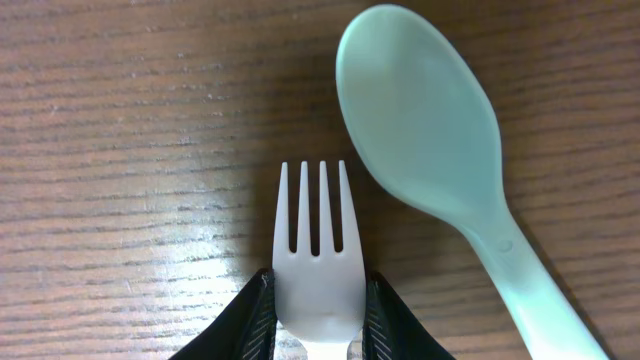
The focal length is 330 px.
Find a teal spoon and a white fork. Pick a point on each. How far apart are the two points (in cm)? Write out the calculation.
Teal spoon: pixel (418, 114), depth ≈ 8.1 cm
White fork: pixel (321, 285), depth ≈ 9.0 cm
Gap in the image plane ≈ 5.2 cm
Depth gap = 9.0 - 8.1 = 0.9 cm
Straight-line distance = sqrt(gap in the image plane^2 + depth gap^2) = sqrt(5.2^2 + 0.9^2) = 5.3 cm
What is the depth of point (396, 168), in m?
0.084
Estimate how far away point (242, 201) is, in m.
0.092
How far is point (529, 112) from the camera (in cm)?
8.5
